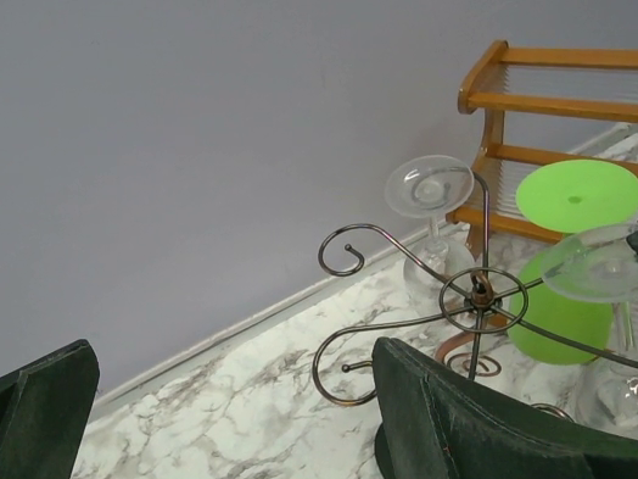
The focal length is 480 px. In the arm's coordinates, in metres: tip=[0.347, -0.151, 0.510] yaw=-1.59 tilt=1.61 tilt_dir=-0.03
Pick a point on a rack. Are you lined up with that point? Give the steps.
Rack: at (479, 295)
Where the gripper would land if lowered straight down: below the image
Offset right in the image ≈ 0.113 m
Offset up in the image ≈ 0.126 m
Image right, in the arm's axes = (cos(yaw), sin(yaw)) = (cos(-1.59), sin(-1.59)) = (-0.019, -1.000)
Image up, in the arm's axes = (-sin(yaw), cos(yaw)) = (1.000, -0.019)
Move = offset right × image right + offset up × image up = 0.113 × (-0.019, -1.000) + 0.126 × (1.000, -0.019) = (0.124, -0.115) m
Goal = tip + move = (0.347, -0.151) + (0.124, -0.115) = (0.471, -0.266) m
Distance to move = √(0.124² + (-0.115)²) = 0.169 m
Lined up (within 0.02 m)? 0.169 ≥ 0.02, so no
